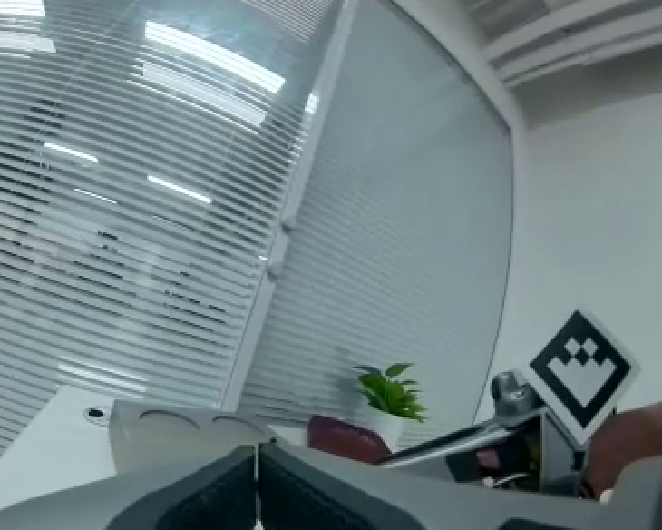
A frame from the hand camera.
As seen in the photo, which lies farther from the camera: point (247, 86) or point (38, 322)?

point (247, 86)

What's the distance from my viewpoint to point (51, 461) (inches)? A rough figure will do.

5

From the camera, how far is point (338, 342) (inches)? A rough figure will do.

26

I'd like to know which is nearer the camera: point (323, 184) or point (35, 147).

point (35, 147)

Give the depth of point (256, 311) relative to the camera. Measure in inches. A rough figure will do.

21

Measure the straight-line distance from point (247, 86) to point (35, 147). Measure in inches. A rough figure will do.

18

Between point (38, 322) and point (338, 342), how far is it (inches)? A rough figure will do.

25

